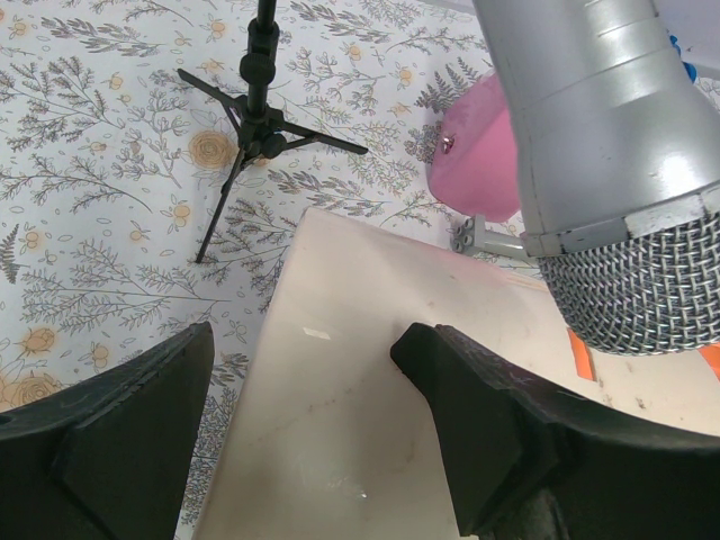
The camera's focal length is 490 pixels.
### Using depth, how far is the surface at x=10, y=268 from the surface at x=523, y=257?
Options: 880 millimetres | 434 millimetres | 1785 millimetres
434 millimetres

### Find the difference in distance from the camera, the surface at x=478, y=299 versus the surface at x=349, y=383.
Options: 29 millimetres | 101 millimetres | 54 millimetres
29 millimetres

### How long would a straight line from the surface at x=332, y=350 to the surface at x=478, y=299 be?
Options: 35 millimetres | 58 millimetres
58 millimetres

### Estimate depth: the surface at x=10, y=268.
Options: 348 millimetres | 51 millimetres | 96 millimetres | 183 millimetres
348 millimetres

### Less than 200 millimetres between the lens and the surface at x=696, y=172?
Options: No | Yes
Yes

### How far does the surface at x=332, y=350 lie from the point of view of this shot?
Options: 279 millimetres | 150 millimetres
150 millimetres

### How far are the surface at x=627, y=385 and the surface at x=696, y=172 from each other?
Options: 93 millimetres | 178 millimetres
93 millimetres

